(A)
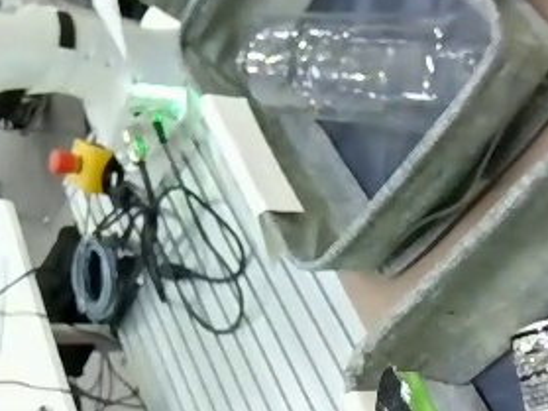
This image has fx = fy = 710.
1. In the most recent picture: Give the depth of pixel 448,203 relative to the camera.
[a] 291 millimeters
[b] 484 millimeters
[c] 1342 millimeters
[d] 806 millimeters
[b]
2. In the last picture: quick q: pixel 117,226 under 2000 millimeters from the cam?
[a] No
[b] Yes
[b]
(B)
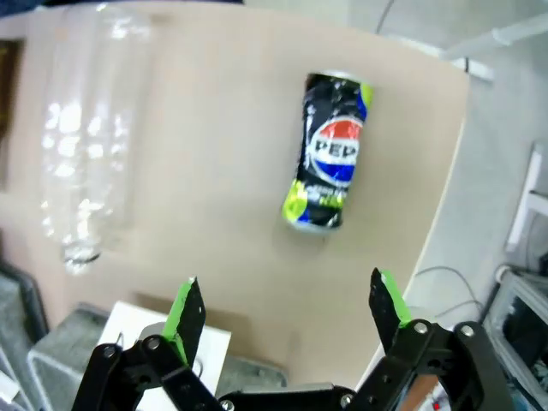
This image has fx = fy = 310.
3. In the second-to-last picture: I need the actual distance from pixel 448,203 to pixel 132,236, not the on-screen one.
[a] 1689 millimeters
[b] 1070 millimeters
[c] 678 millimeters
[c]
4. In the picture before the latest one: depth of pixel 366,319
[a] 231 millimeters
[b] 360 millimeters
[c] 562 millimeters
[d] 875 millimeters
[c]
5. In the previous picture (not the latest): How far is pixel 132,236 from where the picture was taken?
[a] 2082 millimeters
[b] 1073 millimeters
[b]
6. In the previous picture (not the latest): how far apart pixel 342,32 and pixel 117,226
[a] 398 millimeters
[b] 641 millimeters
[b]
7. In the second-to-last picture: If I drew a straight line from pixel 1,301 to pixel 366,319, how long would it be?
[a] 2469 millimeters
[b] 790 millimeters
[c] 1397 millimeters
[b]
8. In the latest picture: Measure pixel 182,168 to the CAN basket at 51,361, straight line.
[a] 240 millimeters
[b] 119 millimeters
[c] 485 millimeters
[a]
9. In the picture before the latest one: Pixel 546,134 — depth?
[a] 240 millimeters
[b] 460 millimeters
[b]
